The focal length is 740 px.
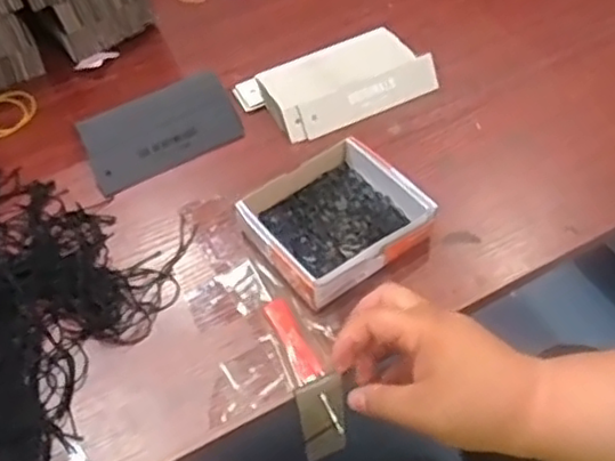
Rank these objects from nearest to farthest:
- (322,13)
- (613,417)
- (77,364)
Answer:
1. (613,417)
2. (77,364)
3. (322,13)

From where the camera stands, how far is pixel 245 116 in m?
0.643

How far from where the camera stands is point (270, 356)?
1.646ft

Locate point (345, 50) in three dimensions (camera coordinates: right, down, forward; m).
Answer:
(0.033, -0.157, 0.647)

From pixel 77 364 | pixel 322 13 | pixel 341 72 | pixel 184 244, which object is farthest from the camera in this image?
pixel 322 13

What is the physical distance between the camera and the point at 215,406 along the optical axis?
1.592ft

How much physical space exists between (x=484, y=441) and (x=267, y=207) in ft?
0.784

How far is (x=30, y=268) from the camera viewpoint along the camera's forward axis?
0.540 meters

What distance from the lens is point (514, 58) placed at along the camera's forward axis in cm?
66.9

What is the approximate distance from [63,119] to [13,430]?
29.6 centimetres

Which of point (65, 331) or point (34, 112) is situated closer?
point (65, 331)

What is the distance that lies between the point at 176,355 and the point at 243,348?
0.047 m

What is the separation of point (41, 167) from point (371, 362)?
1.075ft

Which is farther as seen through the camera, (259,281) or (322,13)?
(322,13)

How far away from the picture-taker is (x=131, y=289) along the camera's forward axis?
1.771 feet

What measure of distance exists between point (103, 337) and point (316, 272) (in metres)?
0.157

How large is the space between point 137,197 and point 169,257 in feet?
0.224

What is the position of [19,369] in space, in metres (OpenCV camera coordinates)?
(-0.195, 0.094, 0.500)

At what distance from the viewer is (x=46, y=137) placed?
2.110ft

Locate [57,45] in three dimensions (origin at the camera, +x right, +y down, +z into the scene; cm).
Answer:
(-23.6, -17.5, 69.5)

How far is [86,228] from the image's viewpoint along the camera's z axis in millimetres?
574

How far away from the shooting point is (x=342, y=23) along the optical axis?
2.311ft

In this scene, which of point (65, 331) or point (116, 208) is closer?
point (65, 331)
